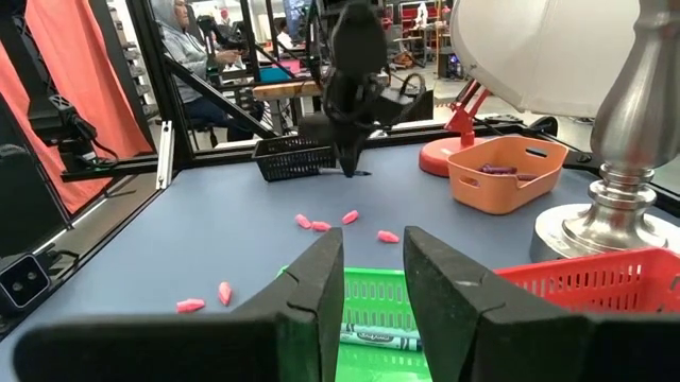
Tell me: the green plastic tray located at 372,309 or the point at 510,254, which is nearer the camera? Of the green plastic tray located at 372,309 and the point at 510,254, the one in front from the camera's view is the green plastic tray located at 372,309.
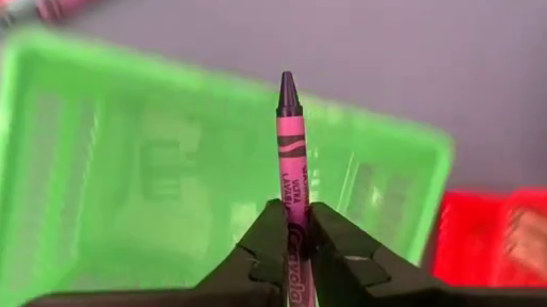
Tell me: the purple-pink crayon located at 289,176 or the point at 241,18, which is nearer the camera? Of the purple-pink crayon located at 289,176 and the point at 241,18, the one in front from the camera's view is the purple-pink crayon located at 289,176.
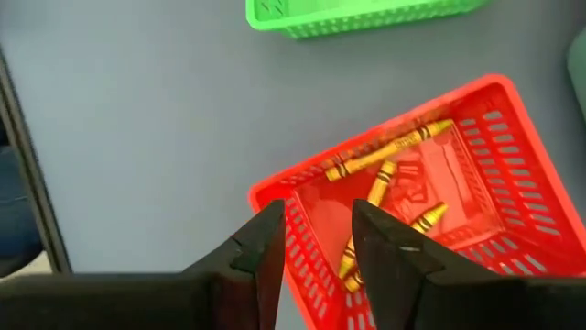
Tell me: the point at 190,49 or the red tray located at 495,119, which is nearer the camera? Of the point at 190,49 and the red tray located at 495,119, the one in front from the camera's view is the red tray located at 495,119.
